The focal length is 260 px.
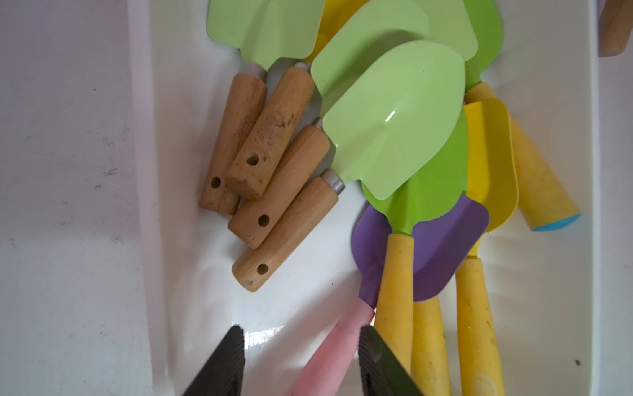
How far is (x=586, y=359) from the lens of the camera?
170mm

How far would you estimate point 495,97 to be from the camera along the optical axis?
0.190m

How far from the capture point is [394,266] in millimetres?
174

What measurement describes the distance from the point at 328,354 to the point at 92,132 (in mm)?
193

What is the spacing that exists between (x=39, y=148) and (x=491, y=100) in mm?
282

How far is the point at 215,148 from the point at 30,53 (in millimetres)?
114

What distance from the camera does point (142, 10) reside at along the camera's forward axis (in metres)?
0.088

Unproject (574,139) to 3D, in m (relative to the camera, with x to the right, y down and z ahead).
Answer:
(0.159, -0.034, 0.169)

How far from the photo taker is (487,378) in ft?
0.558

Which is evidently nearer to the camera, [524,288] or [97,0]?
[97,0]

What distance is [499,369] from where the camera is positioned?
0.571ft

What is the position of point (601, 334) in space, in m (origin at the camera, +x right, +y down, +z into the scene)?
(0.174, 0.079, 0.169)

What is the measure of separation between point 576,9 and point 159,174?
0.246 meters

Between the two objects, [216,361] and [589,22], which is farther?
[589,22]

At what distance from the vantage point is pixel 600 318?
0.168 metres

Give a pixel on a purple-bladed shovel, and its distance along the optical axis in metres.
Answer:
[444,249], 0.187 metres

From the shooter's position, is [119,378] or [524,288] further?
[524,288]

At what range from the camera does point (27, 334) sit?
0.448ft
